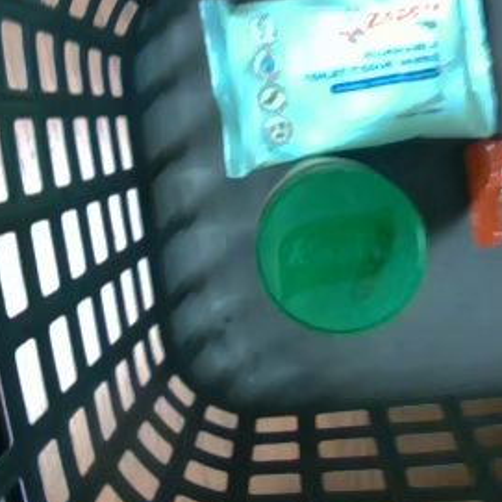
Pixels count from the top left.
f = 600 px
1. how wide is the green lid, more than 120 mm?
No.
